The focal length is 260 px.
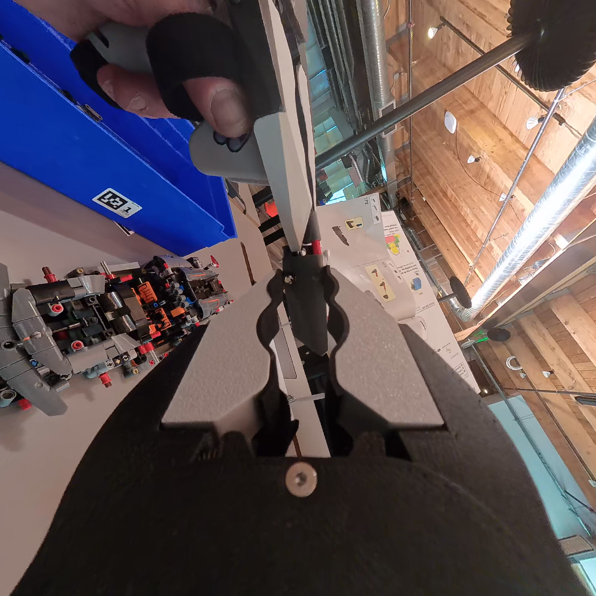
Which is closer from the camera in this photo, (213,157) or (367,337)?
(367,337)

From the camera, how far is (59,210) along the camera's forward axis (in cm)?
28.6

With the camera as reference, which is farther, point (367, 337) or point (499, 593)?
point (367, 337)

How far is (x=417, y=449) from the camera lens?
5.8cm

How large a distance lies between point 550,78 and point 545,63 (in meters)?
0.05

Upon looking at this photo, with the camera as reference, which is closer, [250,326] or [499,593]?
[499,593]

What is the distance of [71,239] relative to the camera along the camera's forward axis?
283mm

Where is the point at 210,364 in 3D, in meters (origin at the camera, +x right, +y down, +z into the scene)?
(-0.025, 0.019, 0.078)

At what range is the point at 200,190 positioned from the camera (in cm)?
47.8

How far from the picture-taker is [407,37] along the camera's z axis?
4.46 metres

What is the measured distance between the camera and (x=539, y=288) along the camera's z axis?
303.6cm

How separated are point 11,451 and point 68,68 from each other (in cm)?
43.9

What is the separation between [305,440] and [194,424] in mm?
571

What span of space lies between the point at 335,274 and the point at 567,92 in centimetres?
328.3

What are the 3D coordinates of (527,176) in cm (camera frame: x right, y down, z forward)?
(280.4, -148.5, 315.4)

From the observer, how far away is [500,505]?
49 millimetres

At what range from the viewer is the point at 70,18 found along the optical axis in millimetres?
130

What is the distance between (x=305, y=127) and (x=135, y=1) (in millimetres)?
83

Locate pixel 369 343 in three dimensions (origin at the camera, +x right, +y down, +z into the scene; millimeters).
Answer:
(23, 15, 85)

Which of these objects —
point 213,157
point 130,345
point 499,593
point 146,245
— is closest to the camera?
point 499,593

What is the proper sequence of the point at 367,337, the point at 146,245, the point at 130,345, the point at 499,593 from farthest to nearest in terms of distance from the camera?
the point at 146,245 > the point at 130,345 > the point at 367,337 > the point at 499,593

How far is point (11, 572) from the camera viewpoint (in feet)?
0.53

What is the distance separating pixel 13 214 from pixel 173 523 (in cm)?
32.8
